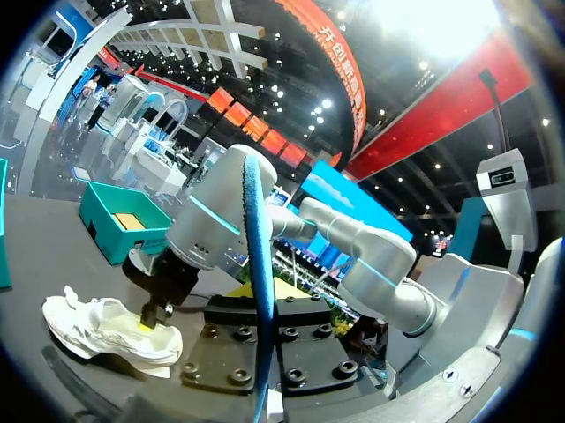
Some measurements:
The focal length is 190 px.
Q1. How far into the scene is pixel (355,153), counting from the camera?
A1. About 5.89 meters

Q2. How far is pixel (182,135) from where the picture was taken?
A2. About 5.94 meters

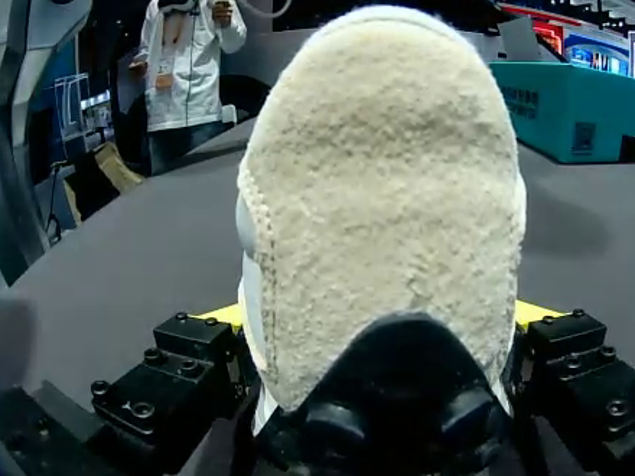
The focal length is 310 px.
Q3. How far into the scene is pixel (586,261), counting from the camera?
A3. About 0.14 meters

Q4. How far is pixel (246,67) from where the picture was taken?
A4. About 2.27 meters

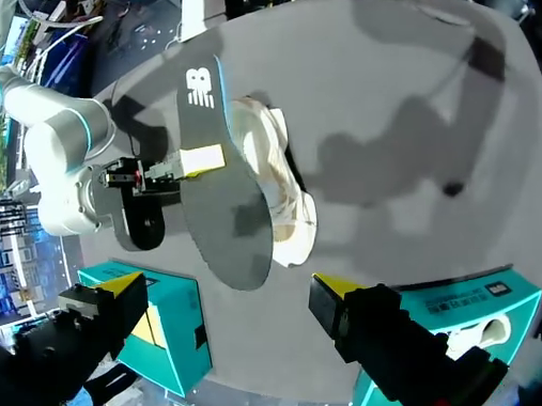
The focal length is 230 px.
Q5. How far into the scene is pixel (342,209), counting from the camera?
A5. About 0.38 meters

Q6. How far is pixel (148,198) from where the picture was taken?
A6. About 0.24 meters

